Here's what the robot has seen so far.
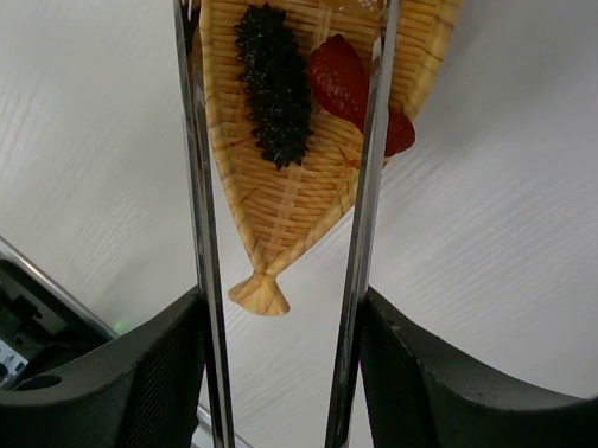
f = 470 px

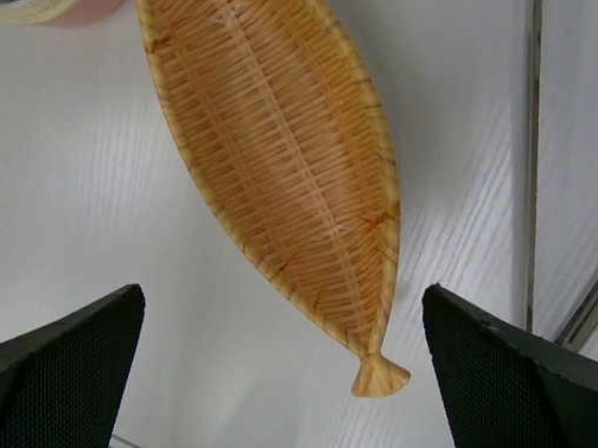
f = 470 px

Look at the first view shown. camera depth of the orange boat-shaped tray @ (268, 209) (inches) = 9.1
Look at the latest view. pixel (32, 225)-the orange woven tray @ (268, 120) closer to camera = orange woven tray @ (268, 120)
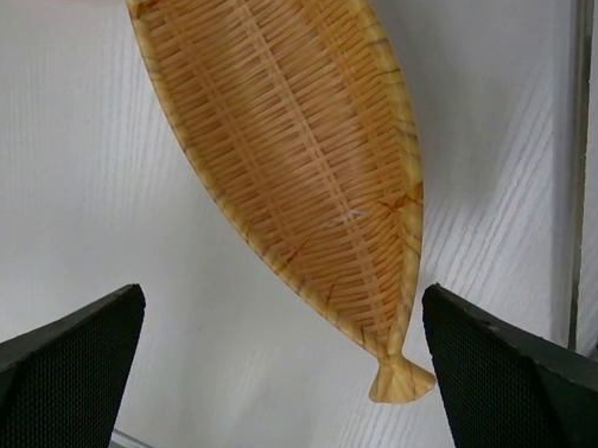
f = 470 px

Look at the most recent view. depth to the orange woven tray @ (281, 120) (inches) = 9.1
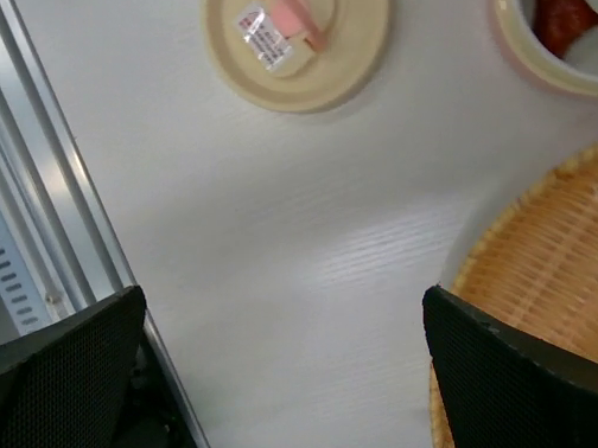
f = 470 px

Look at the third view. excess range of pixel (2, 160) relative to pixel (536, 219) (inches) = 3.1
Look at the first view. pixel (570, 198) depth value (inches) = 8.8
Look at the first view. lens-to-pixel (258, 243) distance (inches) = 8.9
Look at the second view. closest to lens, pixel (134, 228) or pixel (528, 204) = pixel (528, 204)
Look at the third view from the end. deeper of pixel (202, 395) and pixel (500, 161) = pixel (202, 395)
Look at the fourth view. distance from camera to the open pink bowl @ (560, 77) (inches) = 8.9
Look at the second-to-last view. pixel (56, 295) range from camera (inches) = 12.7
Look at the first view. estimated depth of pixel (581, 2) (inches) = 7.5
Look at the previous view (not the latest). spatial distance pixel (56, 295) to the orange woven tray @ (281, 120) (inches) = 8.4
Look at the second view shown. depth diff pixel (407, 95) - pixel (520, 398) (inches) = 6.1
